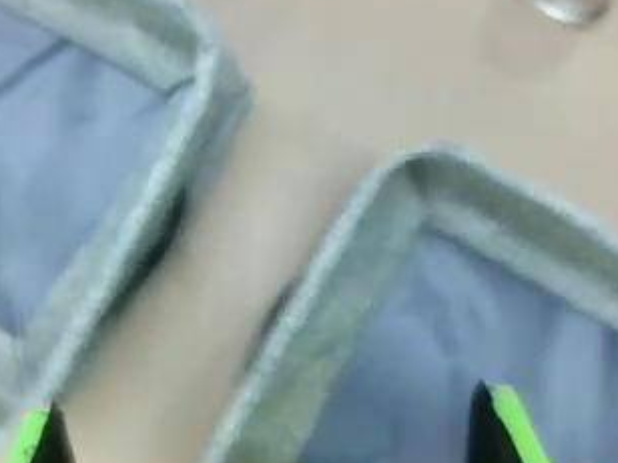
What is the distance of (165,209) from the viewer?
33.4 centimetres

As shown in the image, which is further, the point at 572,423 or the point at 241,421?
the point at 572,423

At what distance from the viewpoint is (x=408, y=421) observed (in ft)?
1.23

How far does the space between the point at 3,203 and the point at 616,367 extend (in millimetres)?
350

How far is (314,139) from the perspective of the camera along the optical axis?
388 mm

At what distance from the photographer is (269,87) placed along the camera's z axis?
0.39 metres

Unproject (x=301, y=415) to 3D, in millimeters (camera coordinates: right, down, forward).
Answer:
(-3, 95, 367)

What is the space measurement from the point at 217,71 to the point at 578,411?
0.26 m

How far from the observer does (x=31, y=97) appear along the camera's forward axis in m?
0.37

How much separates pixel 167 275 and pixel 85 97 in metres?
0.11

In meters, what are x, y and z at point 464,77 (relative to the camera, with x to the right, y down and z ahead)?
(0.087, -0.086, 0.395)

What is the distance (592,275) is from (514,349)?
61 mm

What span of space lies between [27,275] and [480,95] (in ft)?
0.87

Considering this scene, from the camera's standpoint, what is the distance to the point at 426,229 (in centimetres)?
37.8

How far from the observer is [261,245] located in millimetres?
385

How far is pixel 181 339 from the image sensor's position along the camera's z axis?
0.38 meters

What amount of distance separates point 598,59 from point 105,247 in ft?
0.98

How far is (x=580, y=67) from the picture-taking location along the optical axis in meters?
0.40

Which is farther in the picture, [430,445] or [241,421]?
[430,445]

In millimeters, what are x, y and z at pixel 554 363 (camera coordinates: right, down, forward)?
(135, 71, 379)

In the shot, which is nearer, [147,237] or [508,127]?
[147,237]
